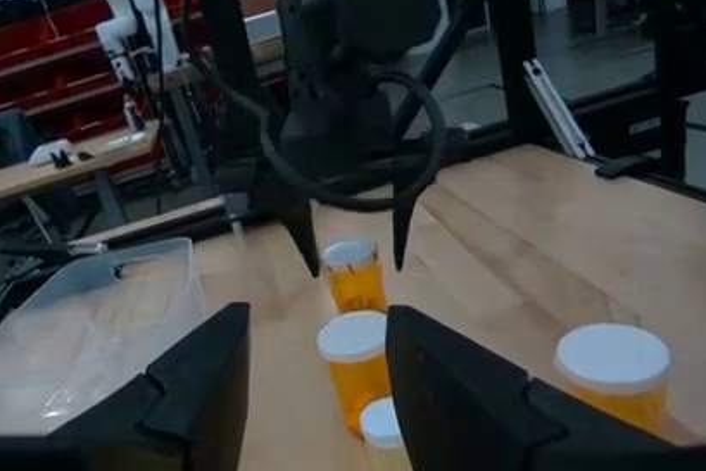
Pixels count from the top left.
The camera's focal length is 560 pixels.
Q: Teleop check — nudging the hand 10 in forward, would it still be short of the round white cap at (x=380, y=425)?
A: No
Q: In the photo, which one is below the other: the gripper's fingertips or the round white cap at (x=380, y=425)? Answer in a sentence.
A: The round white cap at (x=380, y=425) appears below the gripper's fingertips in the photo.
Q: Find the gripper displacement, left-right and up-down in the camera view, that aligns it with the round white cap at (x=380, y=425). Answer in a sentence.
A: For the TCP to aim directly at the round white cap at (x=380, y=425), the required in-plane correction is 1.5 in to the right and 4.7 in down.
